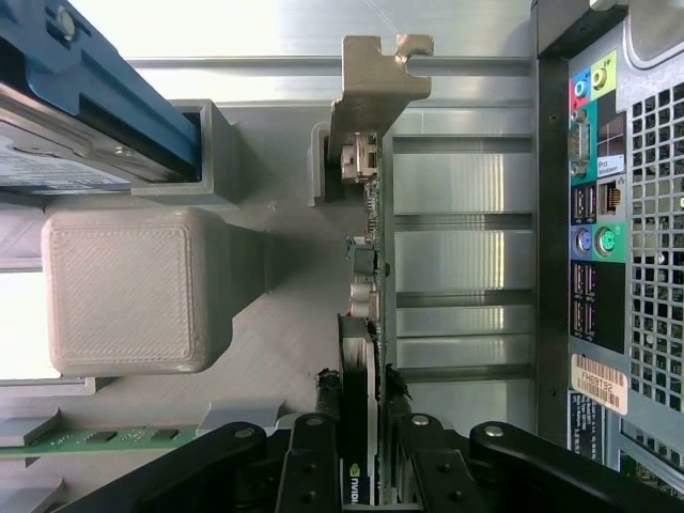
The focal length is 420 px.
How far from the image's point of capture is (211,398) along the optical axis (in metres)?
0.212

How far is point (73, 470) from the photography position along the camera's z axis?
0.209m

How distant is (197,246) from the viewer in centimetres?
7.0

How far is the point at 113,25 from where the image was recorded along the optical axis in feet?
0.686

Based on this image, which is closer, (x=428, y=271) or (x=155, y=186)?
(x=155, y=186)

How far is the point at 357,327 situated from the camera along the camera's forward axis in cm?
14.6

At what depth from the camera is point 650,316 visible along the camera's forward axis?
15.4 centimetres

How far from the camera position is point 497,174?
218 millimetres

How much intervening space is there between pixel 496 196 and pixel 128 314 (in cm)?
19.4

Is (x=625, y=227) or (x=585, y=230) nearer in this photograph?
(x=625, y=227)

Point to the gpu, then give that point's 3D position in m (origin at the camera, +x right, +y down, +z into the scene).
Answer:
(364,267), at (0.008, 0.002, 0.141)

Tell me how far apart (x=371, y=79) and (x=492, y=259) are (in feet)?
0.507

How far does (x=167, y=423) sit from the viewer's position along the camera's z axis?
0.691 ft

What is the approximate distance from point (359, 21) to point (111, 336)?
0.202 meters

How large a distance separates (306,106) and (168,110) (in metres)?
0.085

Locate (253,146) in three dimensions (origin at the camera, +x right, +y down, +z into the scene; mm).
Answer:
(-43, -57, 208)

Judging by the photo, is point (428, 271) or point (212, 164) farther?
point (428, 271)

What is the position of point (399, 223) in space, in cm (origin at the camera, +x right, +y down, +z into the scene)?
(3.0, -1.9, 21.8)
